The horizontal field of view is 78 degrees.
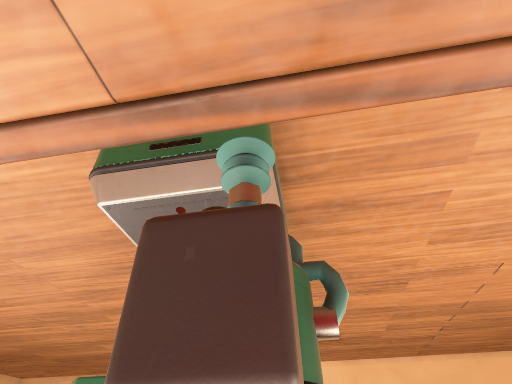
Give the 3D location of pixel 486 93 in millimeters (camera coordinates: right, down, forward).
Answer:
(615, -263, 851)

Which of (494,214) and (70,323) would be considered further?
(70,323)

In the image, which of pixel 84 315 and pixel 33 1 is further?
pixel 84 315

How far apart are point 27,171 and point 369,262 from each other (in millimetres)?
1506

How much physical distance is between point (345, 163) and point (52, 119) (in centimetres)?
85.9

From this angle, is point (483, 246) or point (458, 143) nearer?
point (458, 143)

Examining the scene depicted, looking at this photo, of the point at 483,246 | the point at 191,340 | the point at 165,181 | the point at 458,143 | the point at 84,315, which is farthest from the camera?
the point at 84,315

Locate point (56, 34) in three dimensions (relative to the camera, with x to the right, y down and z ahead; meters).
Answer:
(-0.188, -0.149, 0.301)

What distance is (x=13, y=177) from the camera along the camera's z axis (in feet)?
3.52

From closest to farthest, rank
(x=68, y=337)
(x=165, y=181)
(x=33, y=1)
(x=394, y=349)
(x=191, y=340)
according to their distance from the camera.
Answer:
(x=191, y=340), (x=33, y=1), (x=165, y=181), (x=68, y=337), (x=394, y=349)

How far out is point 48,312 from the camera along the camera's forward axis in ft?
6.88

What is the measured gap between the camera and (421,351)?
3.16 m

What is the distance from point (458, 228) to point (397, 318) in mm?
1234

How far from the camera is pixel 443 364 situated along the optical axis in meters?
3.23

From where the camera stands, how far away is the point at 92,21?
292 mm

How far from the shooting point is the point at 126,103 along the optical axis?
371 mm

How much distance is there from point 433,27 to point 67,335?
304.6 cm

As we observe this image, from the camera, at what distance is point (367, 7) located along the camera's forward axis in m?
0.29

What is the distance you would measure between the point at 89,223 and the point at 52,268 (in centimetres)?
53.0

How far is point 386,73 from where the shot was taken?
0.34 meters

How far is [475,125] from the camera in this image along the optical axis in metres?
0.94

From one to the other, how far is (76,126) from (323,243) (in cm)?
123.5

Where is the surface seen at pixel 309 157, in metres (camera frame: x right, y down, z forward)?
(0.172, -0.111, 1.025)
